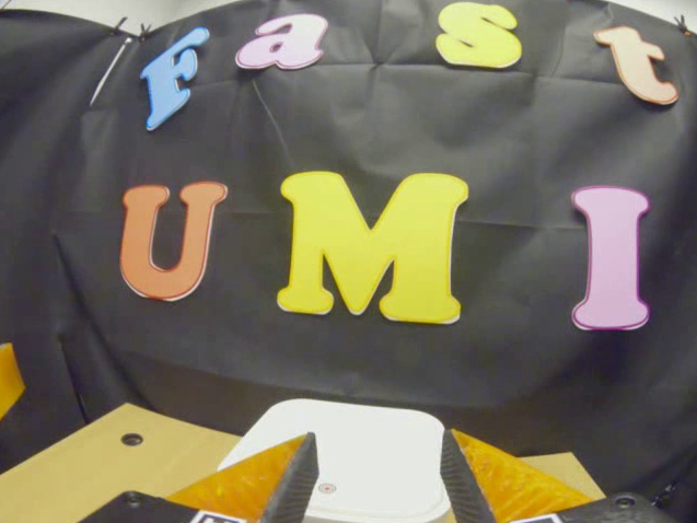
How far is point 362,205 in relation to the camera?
2.063 feet

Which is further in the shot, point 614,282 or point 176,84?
point 176,84

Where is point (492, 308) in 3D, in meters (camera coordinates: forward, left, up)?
(0.562, -0.248, -0.089)

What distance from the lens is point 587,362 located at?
1.664 feet

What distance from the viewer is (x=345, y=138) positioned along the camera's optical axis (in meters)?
0.65

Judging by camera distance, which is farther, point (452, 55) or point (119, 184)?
point (119, 184)

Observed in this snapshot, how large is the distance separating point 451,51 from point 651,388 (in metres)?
0.91

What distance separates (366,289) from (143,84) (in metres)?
0.90

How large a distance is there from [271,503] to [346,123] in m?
0.69

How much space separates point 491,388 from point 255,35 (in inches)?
42.74

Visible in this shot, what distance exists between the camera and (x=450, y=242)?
0.59 metres

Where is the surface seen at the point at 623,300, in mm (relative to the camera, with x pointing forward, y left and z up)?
(470, -477, -69)

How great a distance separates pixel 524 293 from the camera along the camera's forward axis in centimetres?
54.7

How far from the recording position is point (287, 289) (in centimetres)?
65.2

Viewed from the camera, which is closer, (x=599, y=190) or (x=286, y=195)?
(x=599, y=190)

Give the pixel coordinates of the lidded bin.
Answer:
(355,492)

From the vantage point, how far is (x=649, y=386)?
46.6 cm

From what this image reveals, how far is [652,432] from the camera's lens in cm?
44.9
